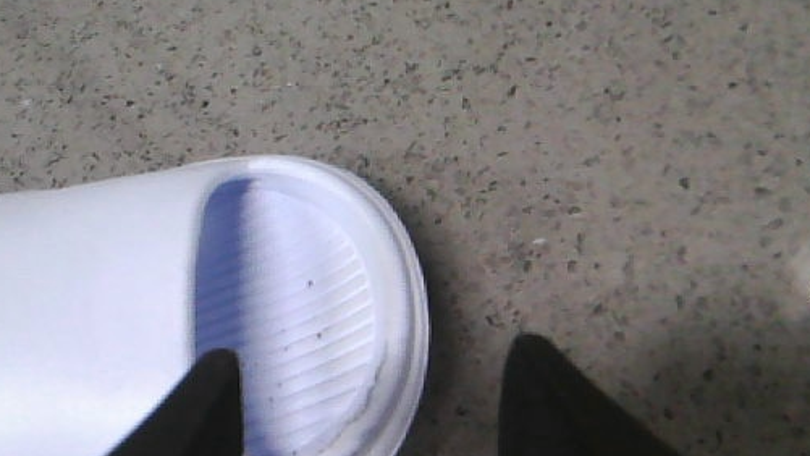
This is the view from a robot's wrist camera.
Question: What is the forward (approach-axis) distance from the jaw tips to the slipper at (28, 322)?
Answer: Looks like 5.6 cm.

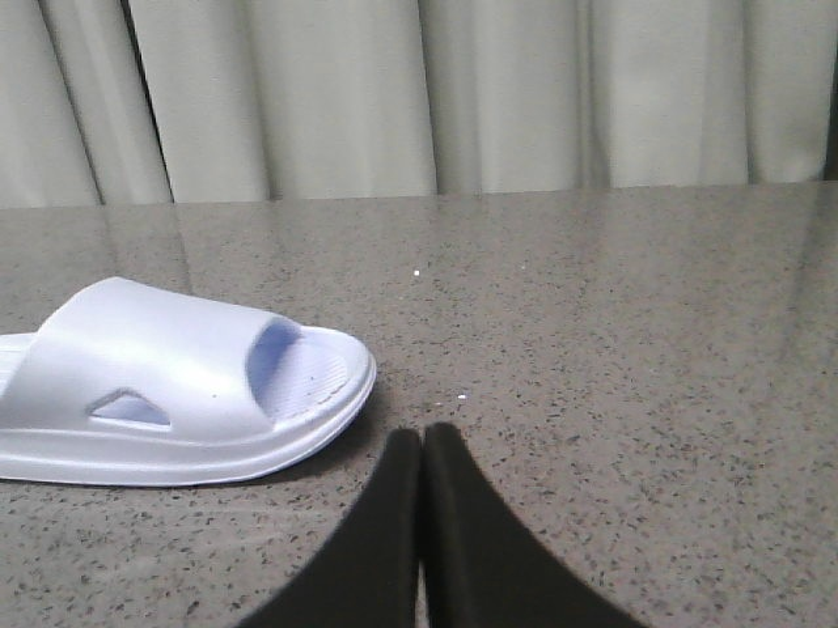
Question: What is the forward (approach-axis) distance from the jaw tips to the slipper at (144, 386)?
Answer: Looks like 11.6 cm.

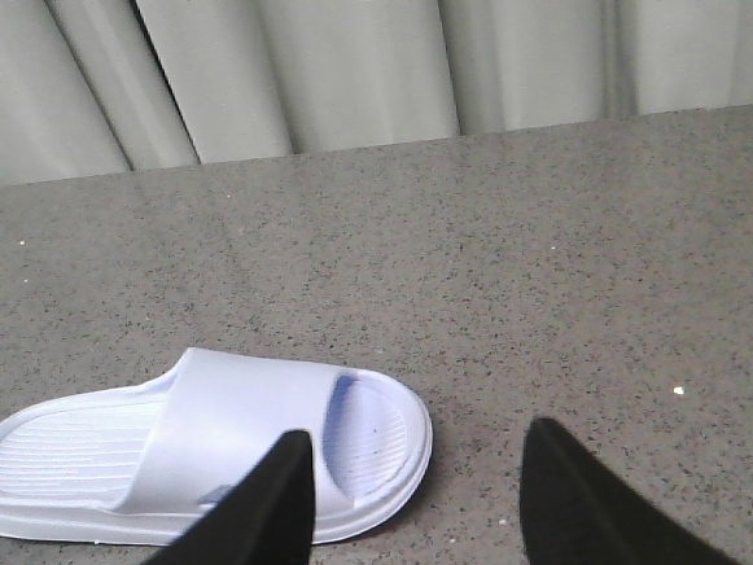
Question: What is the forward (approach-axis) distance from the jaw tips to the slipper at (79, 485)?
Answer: Looks like 16.6 cm.

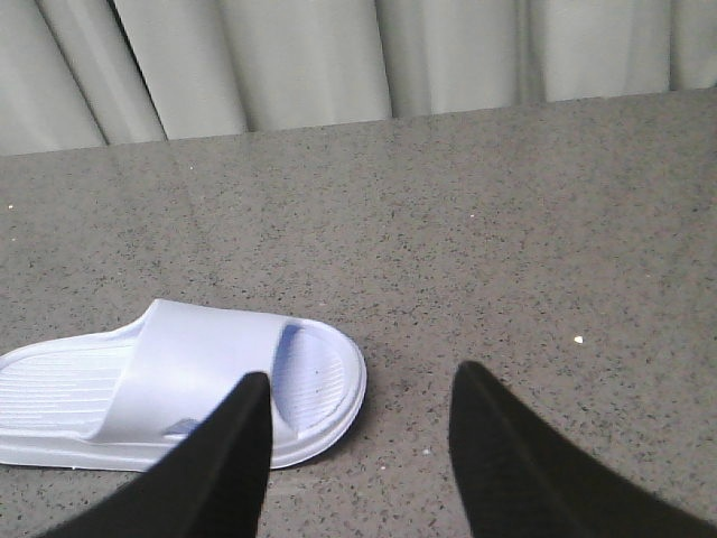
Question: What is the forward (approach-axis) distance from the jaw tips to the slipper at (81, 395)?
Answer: Looks like 18.0 cm.

